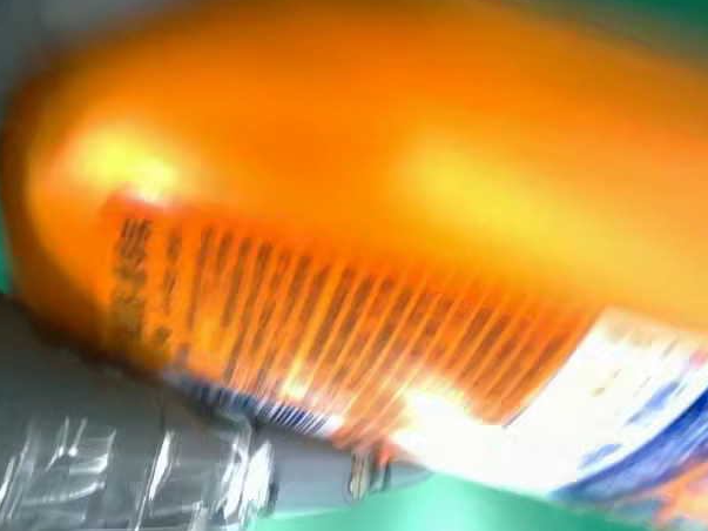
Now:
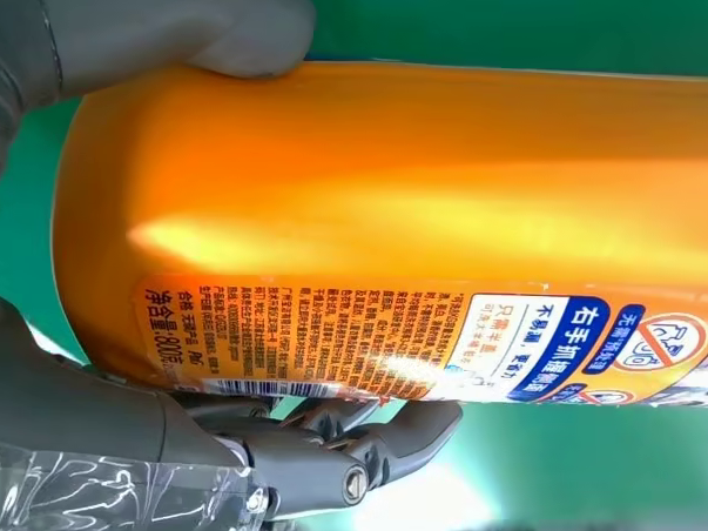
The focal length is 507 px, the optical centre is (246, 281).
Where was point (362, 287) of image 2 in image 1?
moved
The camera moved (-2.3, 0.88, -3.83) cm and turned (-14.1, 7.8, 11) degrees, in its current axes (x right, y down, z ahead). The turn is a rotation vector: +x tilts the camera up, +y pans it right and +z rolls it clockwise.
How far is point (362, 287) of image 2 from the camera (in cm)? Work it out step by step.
Same point in image 1: it moved, so can't triangulate
Estimated depth: about 8.9 cm
